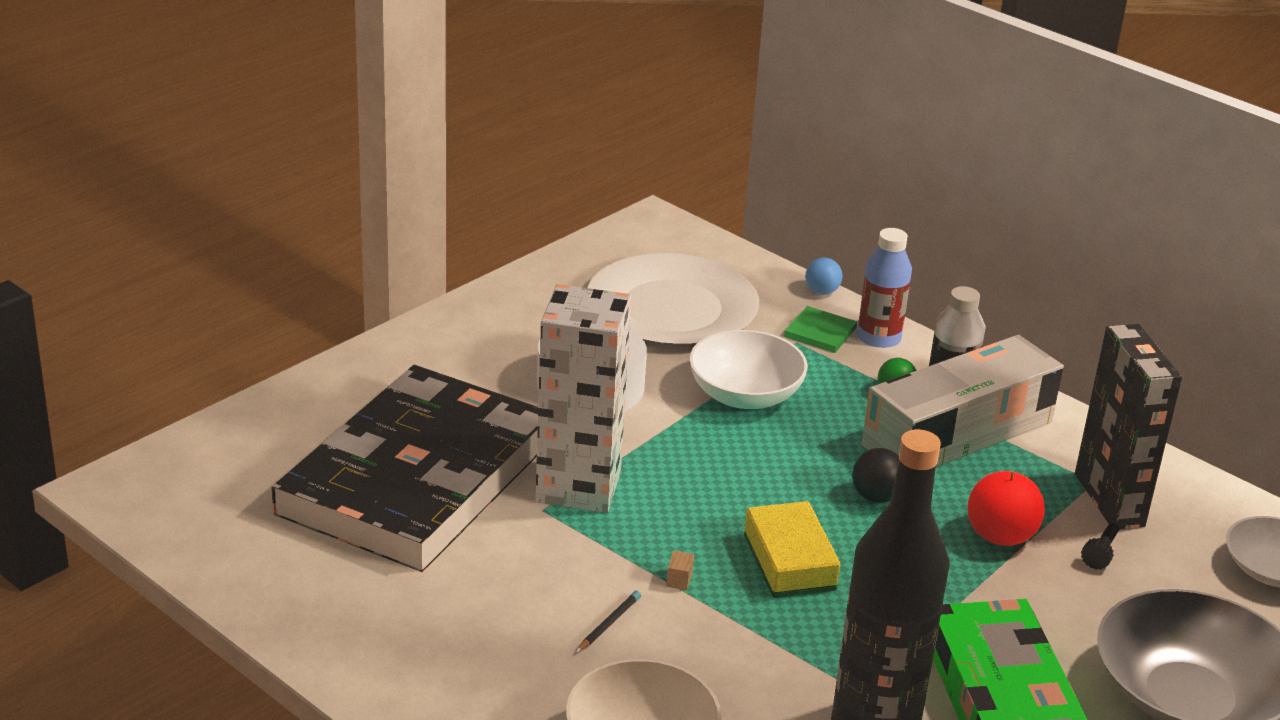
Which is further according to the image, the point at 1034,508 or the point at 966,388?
the point at 966,388

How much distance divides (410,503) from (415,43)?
1.56 meters

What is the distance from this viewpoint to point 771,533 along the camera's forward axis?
1.84 m

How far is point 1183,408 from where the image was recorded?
227.8cm

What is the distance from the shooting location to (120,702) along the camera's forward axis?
2.81 metres

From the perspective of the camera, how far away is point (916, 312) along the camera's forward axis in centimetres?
250.5

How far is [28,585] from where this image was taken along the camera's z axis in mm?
3003

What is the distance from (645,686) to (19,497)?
155.6 cm

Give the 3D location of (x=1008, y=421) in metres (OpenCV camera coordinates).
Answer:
(0.382, 0.064, 2.028)

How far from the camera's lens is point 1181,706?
171.0 centimetres

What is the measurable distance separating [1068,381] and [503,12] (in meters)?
2.85

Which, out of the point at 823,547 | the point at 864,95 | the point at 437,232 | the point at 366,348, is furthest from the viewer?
the point at 437,232

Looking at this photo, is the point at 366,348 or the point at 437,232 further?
the point at 437,232

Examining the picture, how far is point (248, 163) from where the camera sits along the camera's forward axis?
4.20 meters

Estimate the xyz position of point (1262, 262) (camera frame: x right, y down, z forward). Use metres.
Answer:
(0.678, -0.106, 2.133)

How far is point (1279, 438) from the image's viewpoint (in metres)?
2.20

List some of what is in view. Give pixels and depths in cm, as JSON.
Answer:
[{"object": "plate", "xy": [680, 296], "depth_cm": 224.3}, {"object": "tile", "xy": [820, 329], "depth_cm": 219.0}]

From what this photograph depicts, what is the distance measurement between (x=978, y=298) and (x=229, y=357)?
74.21 inches
